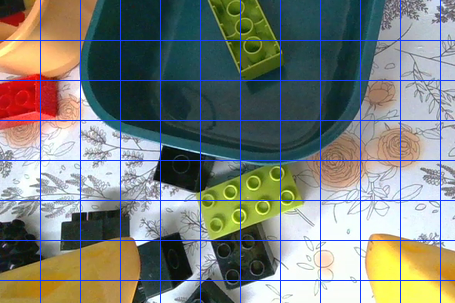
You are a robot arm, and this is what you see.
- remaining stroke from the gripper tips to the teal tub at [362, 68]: 7.7 cm.
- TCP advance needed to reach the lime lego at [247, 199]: 8.8 cm.
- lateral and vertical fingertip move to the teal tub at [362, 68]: Right: 5.5 cm and up: 4.0 cm.
